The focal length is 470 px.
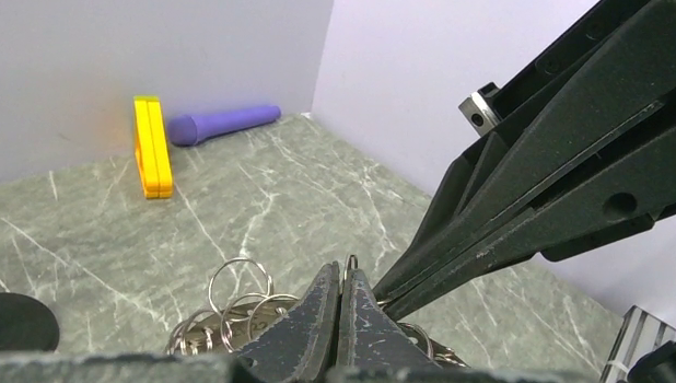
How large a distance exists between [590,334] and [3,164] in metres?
0.808

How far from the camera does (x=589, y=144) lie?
13.1 cm

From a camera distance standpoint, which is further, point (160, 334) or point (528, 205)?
point (160, 334)

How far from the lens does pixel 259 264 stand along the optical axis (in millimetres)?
599

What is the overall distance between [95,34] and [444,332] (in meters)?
0.577

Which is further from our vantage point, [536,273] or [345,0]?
[345,0]

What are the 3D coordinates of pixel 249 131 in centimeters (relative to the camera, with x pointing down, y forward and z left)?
(-10.7, 87.7, 15.8)

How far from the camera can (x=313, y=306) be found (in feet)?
0.348

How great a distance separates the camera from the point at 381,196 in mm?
803

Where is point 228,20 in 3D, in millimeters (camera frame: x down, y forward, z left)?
(-264, 758, 169)

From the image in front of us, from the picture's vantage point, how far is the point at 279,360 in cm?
7.7

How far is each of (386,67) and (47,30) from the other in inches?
20.49

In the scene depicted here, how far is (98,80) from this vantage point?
0.655 meters

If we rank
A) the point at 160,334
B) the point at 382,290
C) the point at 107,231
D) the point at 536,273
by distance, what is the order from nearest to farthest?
the point at 382,290, the point at 160,334, the point at 107,231, the point at 536,273

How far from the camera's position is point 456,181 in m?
0.186

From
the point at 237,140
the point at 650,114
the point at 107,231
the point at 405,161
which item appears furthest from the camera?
the point at 405,161

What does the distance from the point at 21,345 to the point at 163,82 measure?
428 millimetres

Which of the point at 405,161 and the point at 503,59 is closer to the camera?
the point at 503,59

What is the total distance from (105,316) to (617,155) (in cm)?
49.8

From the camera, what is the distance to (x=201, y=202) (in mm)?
677

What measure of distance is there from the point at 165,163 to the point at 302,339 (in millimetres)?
611

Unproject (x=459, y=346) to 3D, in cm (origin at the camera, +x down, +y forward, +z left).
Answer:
(18.9, 55.8, -14.9)

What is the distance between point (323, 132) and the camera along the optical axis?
943 millimetres
